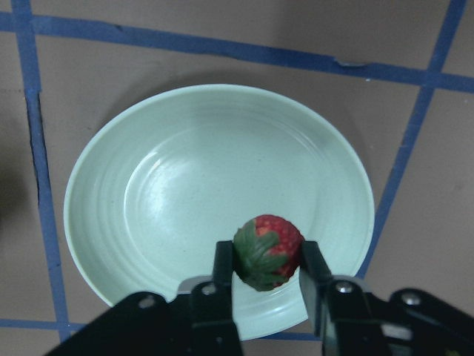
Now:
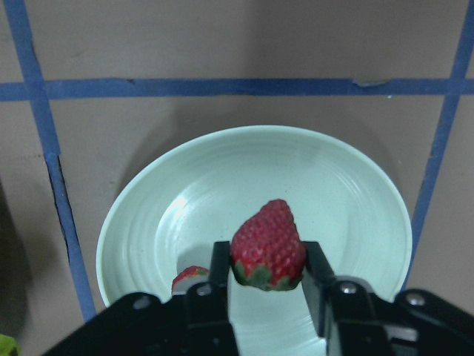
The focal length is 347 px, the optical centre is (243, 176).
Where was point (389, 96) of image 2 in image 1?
[368, 80]
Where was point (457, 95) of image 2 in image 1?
[432, 87]
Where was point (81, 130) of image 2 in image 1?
[64, 70]
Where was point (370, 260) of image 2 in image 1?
[333, 239]
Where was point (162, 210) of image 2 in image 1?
[135, 161]
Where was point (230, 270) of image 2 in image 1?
moved
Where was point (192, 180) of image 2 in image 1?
[168, 135]
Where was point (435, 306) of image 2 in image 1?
on the gripper
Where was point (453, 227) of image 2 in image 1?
[416, 219]
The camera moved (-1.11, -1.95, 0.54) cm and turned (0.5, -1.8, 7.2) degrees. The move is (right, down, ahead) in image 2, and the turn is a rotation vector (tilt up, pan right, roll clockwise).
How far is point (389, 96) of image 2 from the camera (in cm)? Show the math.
In image 1: (368, 80)
Lens distortion: small
With the camera's turn undone = (368, 80) rotated by (-0.5, 1.8, -7.2) degrees = (367, 66)
Shift in y = 66 - 96 = -30 px
Pixels from centre = 66 - 176 = -110 px
Depth = (focal length · move down - pixels from centre · move ahead) / shift = (347 · (-1.95) - (-110) · 0.54) / (-30) = (-676.65 - (-59.4)) / (-30) = -617.25 / (-30) = 20.6 cm
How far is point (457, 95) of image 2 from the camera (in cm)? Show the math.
In image 1: (432, 87)
Lens distortion: small
With the camera's turn undone = (432, 87) rotated by (-0.5, 1.8, -7.2) degrees = (433, 65)
Shift in y = 65 - 95 = -30 px
Pixels from centre = 65 - 176 = -111 px
Depth = (focal length · move down - pixels from centre · move ahead) / shift = (347 · (-1.95) - (-111) · 0.54) / (-30) = (-676.65 - (-59.94)) / (-30) = -616.71 / (-30) = 20.6 cm
